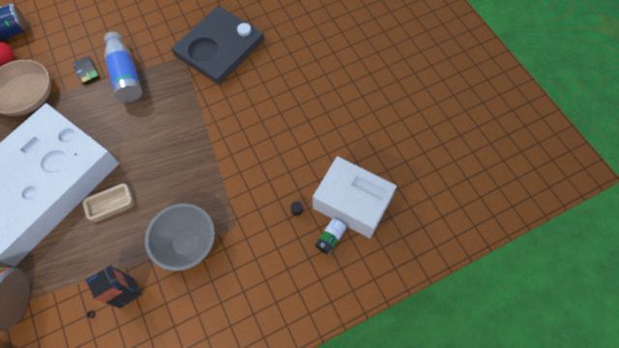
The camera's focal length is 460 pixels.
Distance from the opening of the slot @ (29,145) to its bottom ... 0.7 centimetres
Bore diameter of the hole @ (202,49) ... 5.5 centimetres
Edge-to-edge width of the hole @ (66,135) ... 2.6 centimetres
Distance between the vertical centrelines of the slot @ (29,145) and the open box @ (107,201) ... 15.2 centimetres
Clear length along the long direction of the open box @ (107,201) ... 6.3 centimetres
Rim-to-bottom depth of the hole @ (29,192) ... 0.6 centimetres
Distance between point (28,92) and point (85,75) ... 10.4 centimetres
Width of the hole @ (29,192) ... 2.2 centimetres
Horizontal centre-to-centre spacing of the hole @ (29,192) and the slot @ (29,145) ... 8.5 centimetres
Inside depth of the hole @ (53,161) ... 0.6 centimetres
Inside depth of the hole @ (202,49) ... 1.0 centimetres
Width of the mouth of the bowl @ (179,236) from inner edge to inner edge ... 9.3 centimetres
